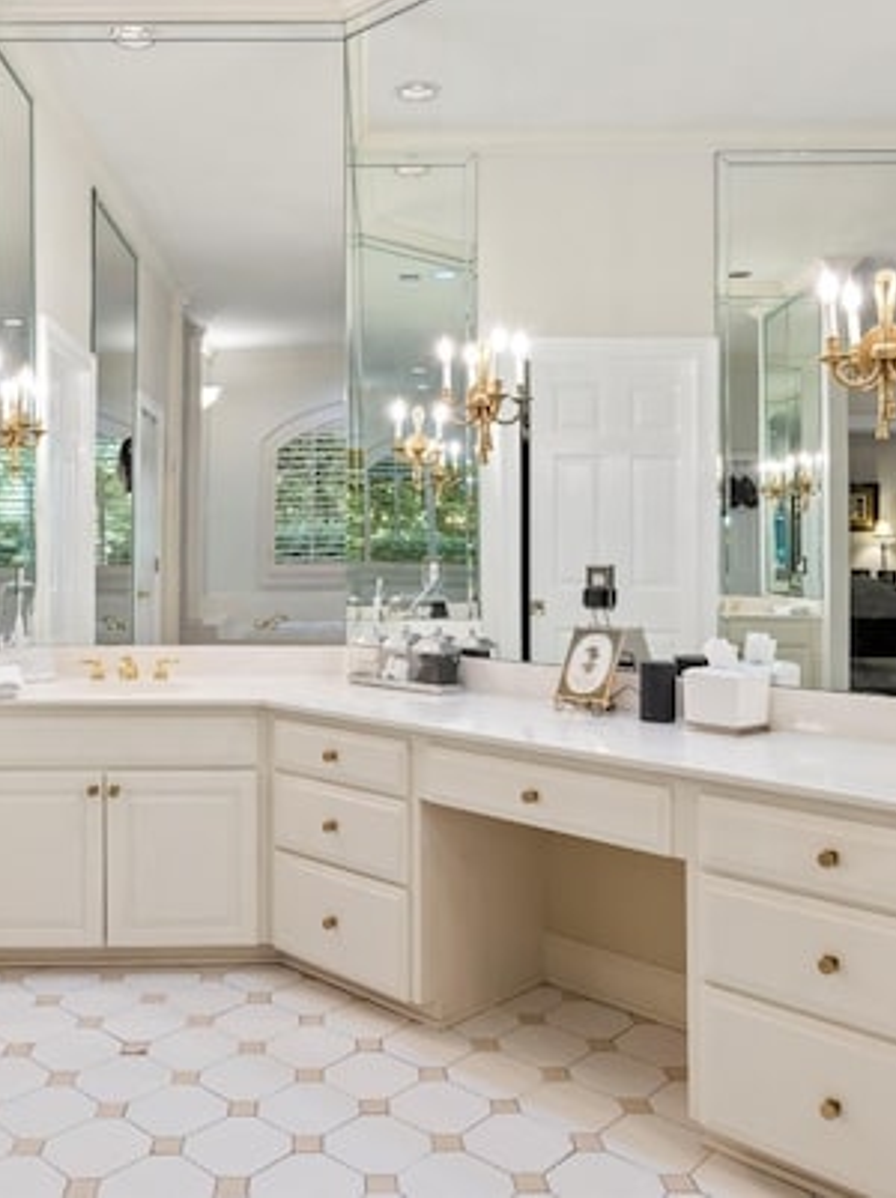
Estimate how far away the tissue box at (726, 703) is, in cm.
249.6
